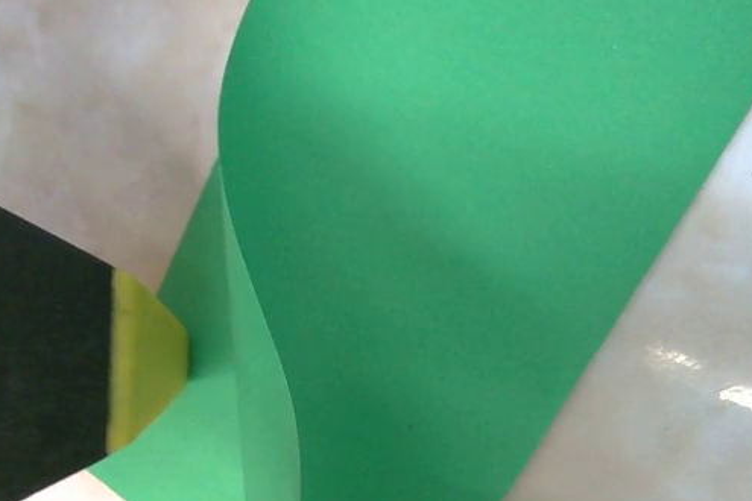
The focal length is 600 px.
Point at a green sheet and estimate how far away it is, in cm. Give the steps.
Position in the image: (467, 149)
Edges: (221, 174), (625, 303)
Span in the image = √((625 - 221)² + (303 - 174)²) = 424 px
Actual span ≈ 9.1 cm
Depth = focal length × actual span / span in the image = 600 × 9.1 / 424 = 12.9 cm
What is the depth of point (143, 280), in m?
0.153
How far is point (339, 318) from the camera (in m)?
0.133
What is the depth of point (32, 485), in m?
0.095
